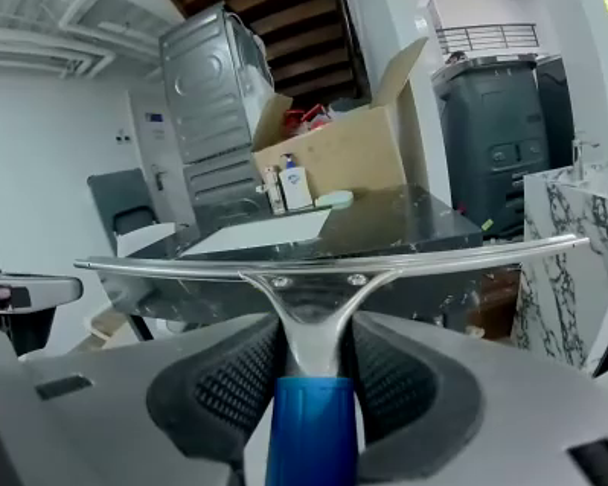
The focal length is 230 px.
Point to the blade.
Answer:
(326, 267)

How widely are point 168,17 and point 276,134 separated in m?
1.750

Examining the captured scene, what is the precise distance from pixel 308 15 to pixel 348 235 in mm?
2099

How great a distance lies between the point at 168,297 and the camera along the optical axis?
550 mm

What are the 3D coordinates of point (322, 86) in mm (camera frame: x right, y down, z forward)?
(190, -1692, 2120)

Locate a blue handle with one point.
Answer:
(308,465)

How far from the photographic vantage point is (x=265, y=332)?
0.103 m

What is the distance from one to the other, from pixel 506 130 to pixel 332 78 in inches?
75.29

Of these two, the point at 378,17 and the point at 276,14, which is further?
the point at 276,14

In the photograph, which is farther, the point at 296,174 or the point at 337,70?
the point at 337,70

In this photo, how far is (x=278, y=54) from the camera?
173.0 cm

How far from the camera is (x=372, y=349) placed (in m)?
0.095

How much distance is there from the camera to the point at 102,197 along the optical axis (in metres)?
1.800

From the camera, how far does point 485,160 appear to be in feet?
2.981

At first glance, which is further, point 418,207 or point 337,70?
point 337,70

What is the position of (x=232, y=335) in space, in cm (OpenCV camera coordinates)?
(-2.8, 3.8, 9.1)

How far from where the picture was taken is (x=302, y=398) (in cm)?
9.2

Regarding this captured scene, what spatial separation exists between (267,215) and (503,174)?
3.869 ft

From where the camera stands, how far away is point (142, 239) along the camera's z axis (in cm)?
117.8
